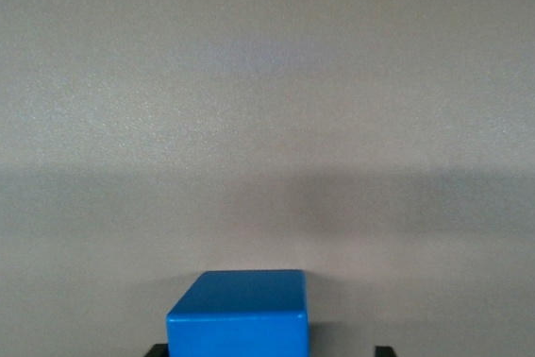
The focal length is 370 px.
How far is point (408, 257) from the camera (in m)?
0.170
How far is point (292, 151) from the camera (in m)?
0.160
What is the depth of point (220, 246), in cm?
16.7
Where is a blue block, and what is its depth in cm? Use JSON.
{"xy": [237, 329], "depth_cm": 12.3}
